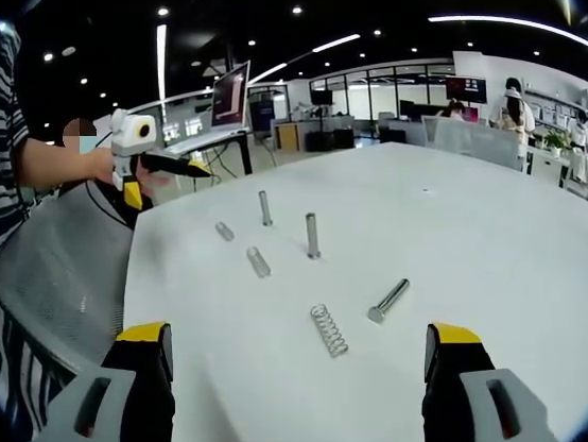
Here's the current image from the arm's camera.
which one closer to camera, the point at x=341, y=355 or the point at x=314, y=287?
=> The point at x=341, y=355.
In this image, which is closer: the point at x=312, y=353 or the point at x=274, y=74?
=> The point at x=312, y=353.
Measure the point at x=377, y=244 to the point at x=314, y=287, straight line. Use mm. A rough figure will do.
=> 111 mm.
